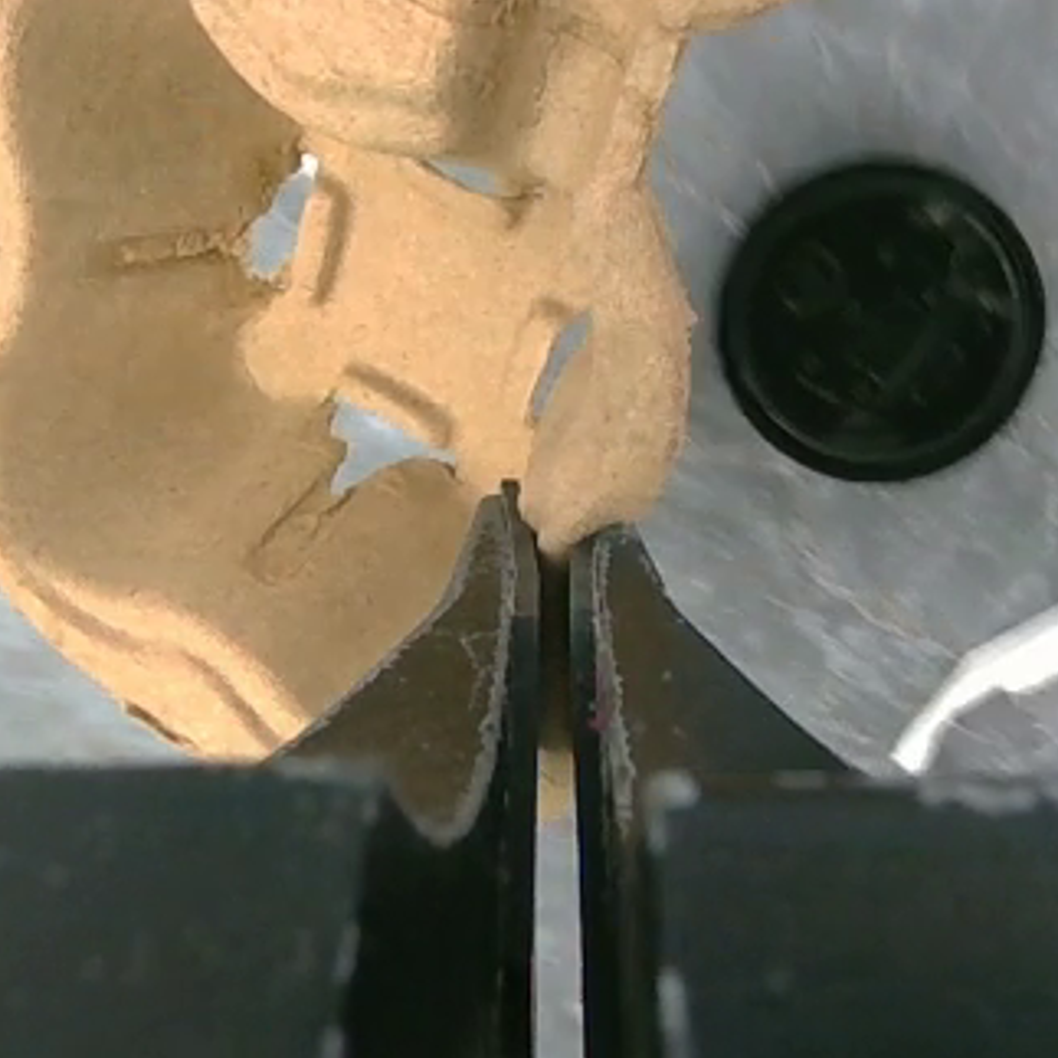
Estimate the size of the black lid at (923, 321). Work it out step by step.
Real size ≈ 8.8 cm
Edge pixels: (718, 321), (1043, 321)
Size in pixels = 1043 − 718 = 325 px
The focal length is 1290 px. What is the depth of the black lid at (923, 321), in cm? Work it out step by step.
Depth = focal length × real size / size in pixels = 1290 × 8.8 / 325 = 34.9 cm
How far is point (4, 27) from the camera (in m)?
0.138
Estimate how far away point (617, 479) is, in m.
0.121
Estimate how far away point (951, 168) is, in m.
0.372
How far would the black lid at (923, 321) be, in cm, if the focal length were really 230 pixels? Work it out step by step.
Depth = focal length × real size / size in pixels = 230 × 8.8 / 325 = 6.2 cm
